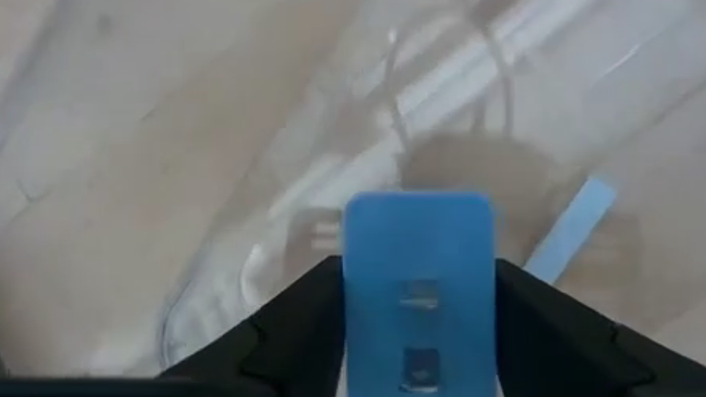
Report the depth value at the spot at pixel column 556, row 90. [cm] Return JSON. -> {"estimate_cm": 14.1}
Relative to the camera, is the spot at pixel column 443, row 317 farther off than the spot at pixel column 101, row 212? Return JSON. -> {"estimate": false}
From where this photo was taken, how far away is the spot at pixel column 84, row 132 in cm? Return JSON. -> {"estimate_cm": 16.4}
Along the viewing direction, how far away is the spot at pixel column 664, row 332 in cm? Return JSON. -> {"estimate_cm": 14.0}
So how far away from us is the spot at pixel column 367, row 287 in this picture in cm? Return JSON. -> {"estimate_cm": 9.1}
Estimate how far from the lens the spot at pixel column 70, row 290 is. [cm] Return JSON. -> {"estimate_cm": 16.8}
